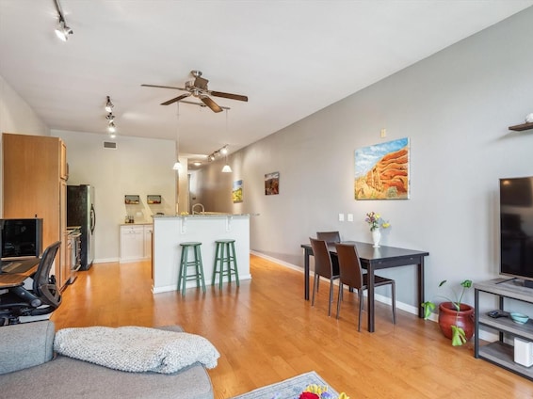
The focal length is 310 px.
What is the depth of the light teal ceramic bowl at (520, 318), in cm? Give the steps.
Endpoints: (509, 314), (529, 318)
Physical size: about 15.9 cm
Size in pixels = sqrt((529 - 509)^2 + (318 - 314)^2) = 20 px
Distance from the camera = focal length * physical size / size in pixels = 310 * 15.9 / 20 = 246.4 cm
